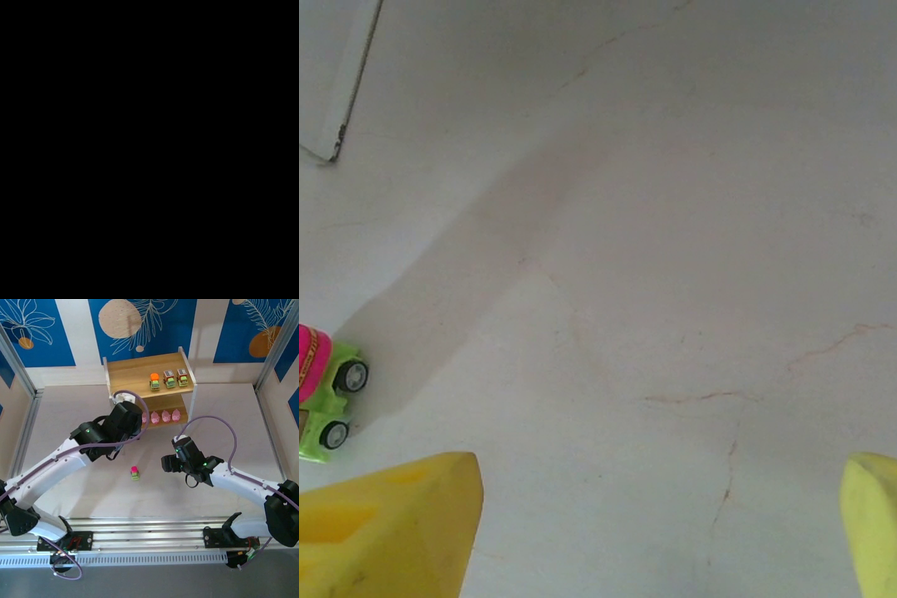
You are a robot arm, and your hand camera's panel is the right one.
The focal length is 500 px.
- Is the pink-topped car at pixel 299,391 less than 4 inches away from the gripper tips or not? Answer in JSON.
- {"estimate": false}
